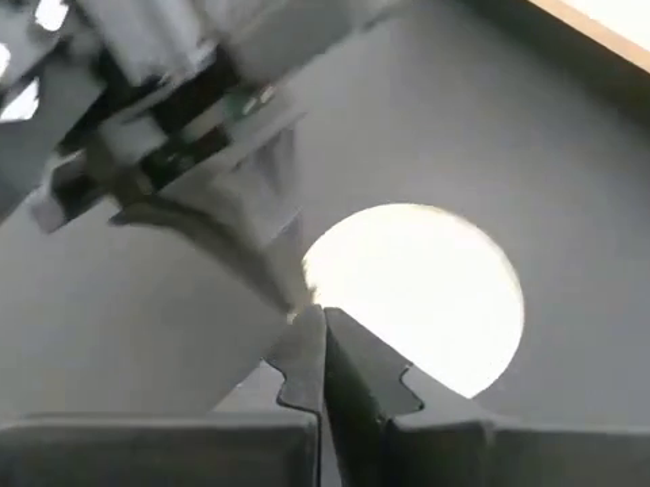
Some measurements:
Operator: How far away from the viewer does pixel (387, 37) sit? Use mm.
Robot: 368 millimetres.
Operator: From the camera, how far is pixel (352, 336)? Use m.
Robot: 0.086 metres.
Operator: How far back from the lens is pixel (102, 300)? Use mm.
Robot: 250 millimetres.
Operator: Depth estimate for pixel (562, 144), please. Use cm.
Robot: 30.7 centimetres.
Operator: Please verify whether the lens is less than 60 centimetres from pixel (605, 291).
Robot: Yep.
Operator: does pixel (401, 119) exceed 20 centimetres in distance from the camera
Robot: Yep.
